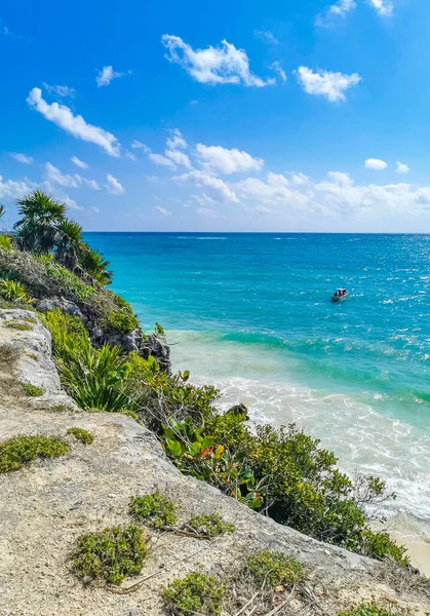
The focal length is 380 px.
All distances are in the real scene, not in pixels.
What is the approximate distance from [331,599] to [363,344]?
25.2m

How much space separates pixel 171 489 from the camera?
5840 mm

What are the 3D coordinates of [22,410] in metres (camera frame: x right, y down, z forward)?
(-3.86, 2.04, 7.66)

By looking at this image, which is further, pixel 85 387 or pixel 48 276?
pixel 48 276

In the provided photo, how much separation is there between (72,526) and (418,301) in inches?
1856

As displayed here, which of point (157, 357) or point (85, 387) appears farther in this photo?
point (157, 357)

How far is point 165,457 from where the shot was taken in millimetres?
6965

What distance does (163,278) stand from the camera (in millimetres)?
60000

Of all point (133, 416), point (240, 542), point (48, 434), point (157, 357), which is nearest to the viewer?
point (240, 542)

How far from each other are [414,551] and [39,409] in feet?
34.3

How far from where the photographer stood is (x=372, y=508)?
12.2 meters

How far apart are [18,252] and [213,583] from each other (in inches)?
693

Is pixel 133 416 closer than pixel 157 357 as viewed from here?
Yes

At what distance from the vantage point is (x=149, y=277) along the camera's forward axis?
61281mm

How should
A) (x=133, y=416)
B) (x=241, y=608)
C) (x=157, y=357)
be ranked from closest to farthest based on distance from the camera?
1. (x=241, y=608)
2. (x=133, y=416)
3. (x=157, y=357)

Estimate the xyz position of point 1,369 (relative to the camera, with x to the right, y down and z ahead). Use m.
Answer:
(-5.04, 1.44, 9.03)

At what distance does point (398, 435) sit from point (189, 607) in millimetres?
14725

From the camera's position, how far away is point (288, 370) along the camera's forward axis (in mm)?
23062

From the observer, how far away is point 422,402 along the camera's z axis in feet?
62.1

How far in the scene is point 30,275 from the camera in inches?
683

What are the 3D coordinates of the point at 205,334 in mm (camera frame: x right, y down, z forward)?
(-726, 2058, 30078)

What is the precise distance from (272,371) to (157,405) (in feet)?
45.0

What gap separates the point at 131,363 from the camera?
1191cm
